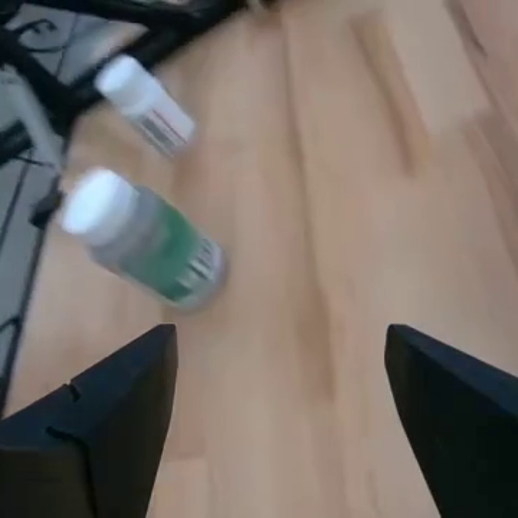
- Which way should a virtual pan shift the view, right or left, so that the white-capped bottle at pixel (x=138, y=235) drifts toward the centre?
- left
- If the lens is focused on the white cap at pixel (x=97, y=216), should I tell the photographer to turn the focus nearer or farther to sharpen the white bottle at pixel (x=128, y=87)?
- farther
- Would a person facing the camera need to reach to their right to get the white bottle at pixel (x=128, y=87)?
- yes
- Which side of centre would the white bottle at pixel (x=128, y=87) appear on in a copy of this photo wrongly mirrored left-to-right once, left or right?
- right
